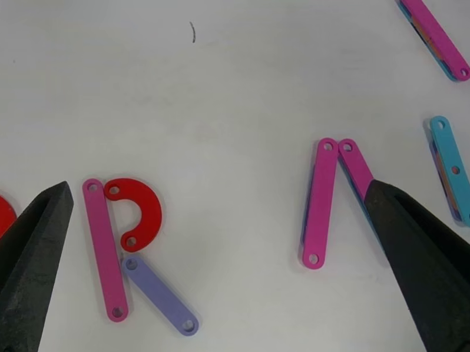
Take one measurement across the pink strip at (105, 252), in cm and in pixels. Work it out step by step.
Physical span ≈ 13.1 cm
Edge pixels: (91, 179), (119, 321)
Span in pixels = √((119 − 91)² + (321 − 179)²) = 145 px
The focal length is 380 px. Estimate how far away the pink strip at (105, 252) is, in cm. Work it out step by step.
Distance from the camera = focal length × physical span ÷ span in pixels = 380 × 13.1 ÷ 145 = 34.3 cm
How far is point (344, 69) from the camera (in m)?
0.423
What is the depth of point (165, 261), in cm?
34.2
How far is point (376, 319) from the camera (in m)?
0.341
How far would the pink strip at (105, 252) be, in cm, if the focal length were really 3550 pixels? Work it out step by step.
Distance from the camera = focal length × physical span ÷ span in pixels = 3550 × 13.1 ÷ 145 = 320.7 cm
